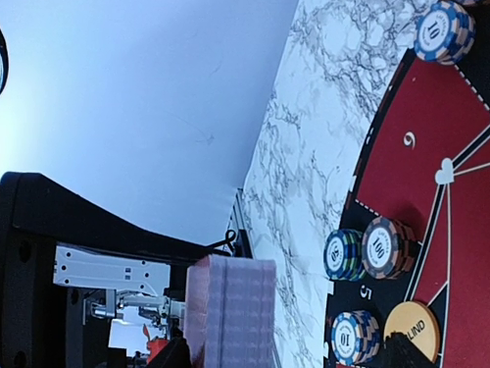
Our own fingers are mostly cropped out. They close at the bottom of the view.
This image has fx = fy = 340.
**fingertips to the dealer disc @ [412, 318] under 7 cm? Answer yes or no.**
no

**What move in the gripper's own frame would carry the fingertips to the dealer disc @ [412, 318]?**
right: 7.6 cm, then down: 6.6 cm, then forward: 6.8 cm

